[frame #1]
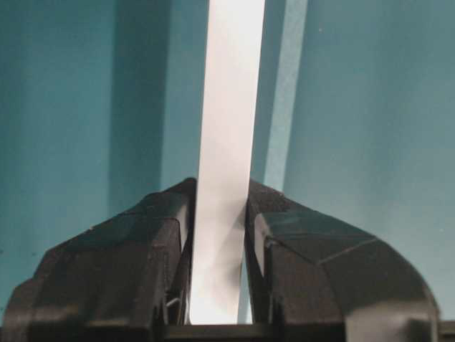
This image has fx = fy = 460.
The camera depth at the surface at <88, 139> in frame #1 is 0.26 metres.
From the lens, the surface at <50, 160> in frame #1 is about 0.26 metres away.
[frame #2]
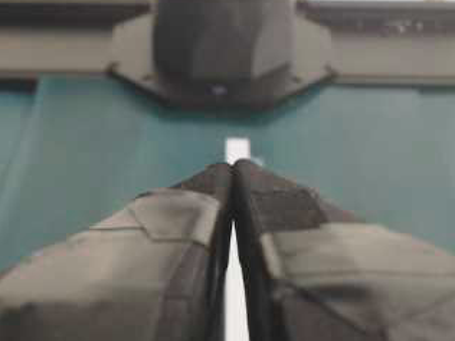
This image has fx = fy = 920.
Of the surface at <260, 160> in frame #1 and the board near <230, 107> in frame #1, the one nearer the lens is the board near <230, 107> in frame #1.
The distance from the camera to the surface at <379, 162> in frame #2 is 0.66 metres.
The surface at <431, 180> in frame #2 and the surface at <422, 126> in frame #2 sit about 0.08 metres from each other.
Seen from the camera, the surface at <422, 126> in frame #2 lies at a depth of 0.71 metres.
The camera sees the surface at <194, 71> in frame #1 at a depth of 0.25 metres.
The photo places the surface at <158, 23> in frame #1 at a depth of 0.25 metres.
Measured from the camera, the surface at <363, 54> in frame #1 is 0.26 metres away.
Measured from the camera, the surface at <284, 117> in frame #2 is 0.72 metres away.
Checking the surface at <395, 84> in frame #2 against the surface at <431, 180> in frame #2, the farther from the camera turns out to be the surface at <395, 84> in frame #2.
